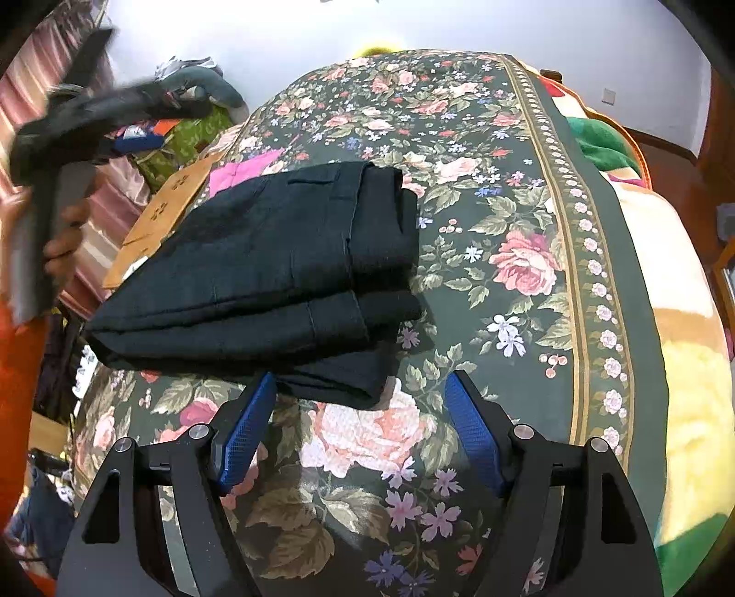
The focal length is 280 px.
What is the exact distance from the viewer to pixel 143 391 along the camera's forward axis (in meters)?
0.133

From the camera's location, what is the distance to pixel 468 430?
84 mm

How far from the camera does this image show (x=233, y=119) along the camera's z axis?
1427mm

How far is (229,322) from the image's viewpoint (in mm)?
120

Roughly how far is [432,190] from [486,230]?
90 millimetres

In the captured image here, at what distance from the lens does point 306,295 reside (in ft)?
0.390

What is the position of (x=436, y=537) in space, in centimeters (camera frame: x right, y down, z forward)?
(2.8, 8.4, 7.4)

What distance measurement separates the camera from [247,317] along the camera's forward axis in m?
0.120

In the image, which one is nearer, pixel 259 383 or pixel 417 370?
pixel 259 383

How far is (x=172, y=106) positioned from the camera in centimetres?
12.6

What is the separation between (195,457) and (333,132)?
0.423 meters

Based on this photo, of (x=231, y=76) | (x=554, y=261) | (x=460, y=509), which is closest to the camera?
(x=460, y=509)

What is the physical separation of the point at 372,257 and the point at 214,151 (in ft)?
3.487

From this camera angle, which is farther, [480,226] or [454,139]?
[454,139]

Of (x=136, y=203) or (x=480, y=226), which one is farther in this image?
(x=136, y=203)

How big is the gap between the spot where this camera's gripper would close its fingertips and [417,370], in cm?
2.9

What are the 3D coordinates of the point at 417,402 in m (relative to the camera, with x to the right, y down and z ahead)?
(0.027, 0.045, 0.124)

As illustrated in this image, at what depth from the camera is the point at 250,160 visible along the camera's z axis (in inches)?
21.17

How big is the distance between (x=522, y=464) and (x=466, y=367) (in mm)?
78

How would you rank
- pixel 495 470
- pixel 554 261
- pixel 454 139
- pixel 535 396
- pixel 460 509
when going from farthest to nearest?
pixel 454 139, pixel 554 261, pixel 535 396, pixel 460 509, pixel 495 470

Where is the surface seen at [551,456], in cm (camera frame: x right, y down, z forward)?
(5.2, 4.1, 5.6)

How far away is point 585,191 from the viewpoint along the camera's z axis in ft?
0.537

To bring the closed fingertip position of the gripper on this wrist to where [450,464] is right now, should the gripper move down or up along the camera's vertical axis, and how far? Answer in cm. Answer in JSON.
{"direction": "down", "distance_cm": 2.8}

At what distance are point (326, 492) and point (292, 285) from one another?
85 millimetres

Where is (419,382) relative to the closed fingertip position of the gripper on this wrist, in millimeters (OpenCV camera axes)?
(28, 1, 3)

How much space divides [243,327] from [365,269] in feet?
0.194

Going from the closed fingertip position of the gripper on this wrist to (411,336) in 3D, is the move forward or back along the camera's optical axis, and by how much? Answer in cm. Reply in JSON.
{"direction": "forward", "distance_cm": 2.6}
